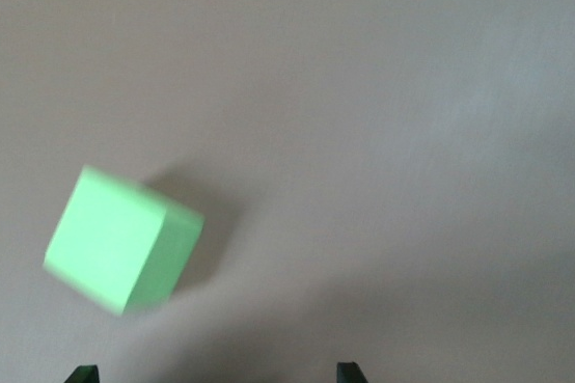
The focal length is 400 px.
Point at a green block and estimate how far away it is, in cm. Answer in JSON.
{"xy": [122, 242], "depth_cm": 22.1}
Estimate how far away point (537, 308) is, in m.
0.218
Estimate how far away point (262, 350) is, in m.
0.260
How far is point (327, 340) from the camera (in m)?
0.249
